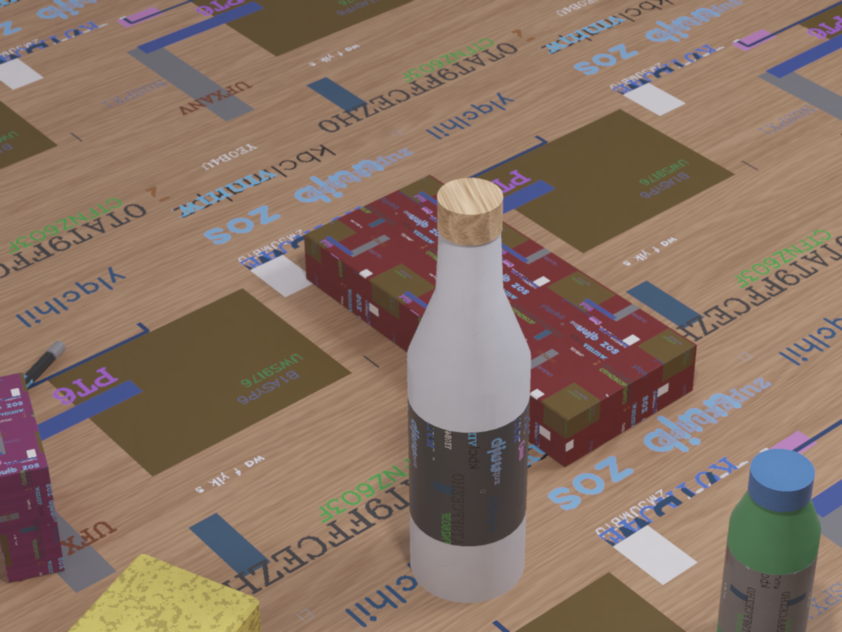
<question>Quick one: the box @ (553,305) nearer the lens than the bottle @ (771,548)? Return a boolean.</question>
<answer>False</answer>
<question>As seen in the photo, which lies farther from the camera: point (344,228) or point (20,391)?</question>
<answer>Point (344,228)</answer>
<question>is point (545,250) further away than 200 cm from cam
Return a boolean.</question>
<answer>False</answer>
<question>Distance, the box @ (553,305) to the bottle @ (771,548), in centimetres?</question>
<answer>~27.4 cm</answer>
